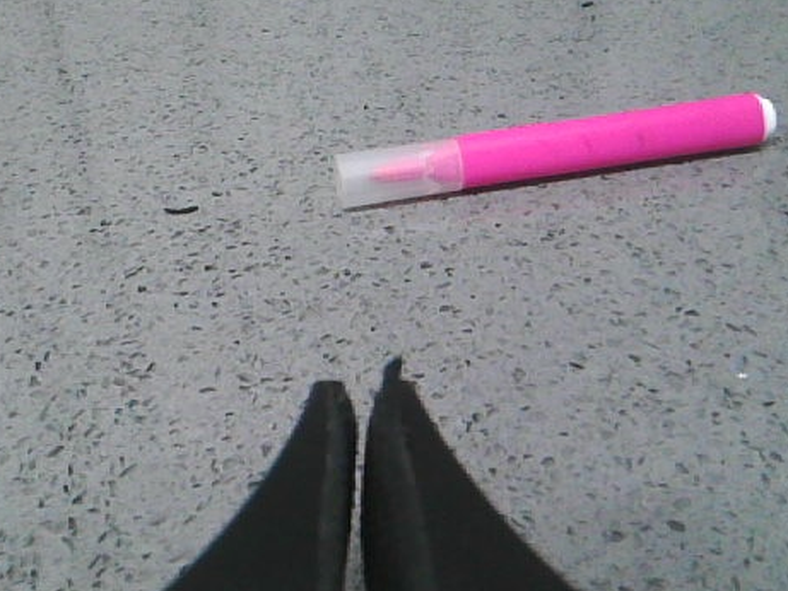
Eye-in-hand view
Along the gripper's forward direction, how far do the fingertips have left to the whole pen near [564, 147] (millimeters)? 128 mm.
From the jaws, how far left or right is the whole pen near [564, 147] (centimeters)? 5.9 cm right.
